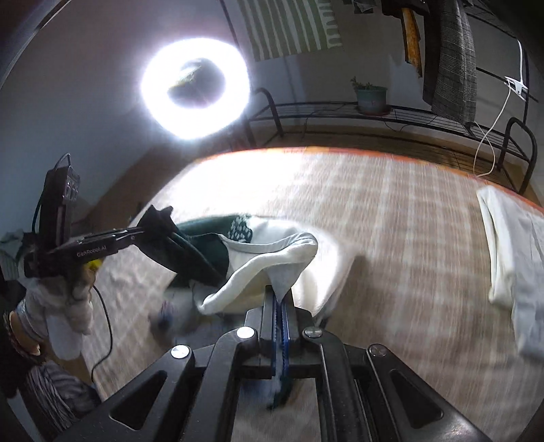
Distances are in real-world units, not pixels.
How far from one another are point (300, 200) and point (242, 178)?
15.6 centimetres

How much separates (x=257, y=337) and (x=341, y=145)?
1104 mm

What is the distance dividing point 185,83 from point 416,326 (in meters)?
0.631

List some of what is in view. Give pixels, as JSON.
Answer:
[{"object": "black metal rack", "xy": [390, 115]}, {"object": "folded white cloth", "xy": [510, 248]}]

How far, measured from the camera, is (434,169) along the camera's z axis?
29.3cm

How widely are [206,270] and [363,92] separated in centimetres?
87.7

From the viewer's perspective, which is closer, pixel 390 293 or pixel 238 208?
pixel 390 293

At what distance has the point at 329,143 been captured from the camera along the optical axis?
1.032m

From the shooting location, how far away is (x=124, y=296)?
29.1cm

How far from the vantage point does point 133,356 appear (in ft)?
0.690

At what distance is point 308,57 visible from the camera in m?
0.919

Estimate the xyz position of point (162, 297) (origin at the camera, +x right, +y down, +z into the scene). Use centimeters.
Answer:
(-16.3, 9.0, 26.4)

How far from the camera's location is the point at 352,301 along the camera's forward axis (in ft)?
0.661

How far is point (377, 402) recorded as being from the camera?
0.043m

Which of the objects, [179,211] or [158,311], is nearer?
[158,311]

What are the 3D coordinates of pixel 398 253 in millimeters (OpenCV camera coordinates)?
(145, 21, 217)

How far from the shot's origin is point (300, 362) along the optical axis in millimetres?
65
